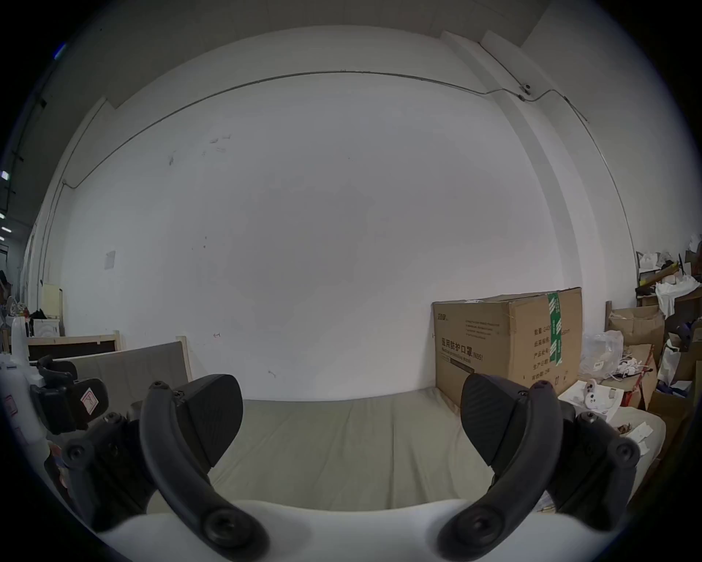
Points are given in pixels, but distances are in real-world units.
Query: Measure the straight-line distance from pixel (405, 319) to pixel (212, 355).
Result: 1.164 meters
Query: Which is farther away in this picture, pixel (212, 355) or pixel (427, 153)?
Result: Pixel (427, 153)
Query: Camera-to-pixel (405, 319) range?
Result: 1.098 meters
